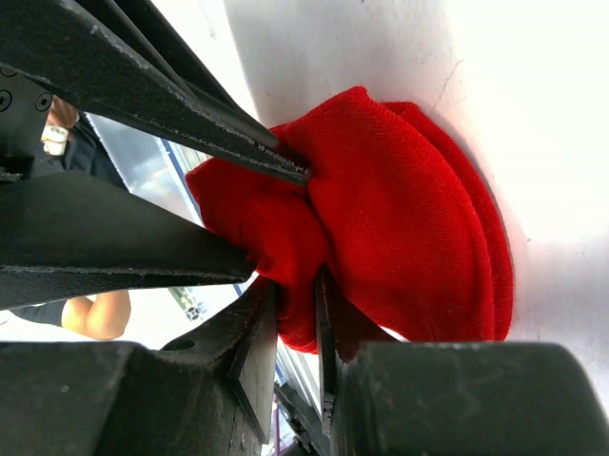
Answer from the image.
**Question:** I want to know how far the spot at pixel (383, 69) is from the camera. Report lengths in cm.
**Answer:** 8.5 centimeters

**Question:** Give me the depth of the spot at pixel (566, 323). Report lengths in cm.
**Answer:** 7.9 centimeters

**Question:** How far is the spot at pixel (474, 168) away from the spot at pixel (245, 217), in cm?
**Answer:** 6.9 centimeters

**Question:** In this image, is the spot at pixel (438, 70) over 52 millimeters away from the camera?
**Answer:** yes

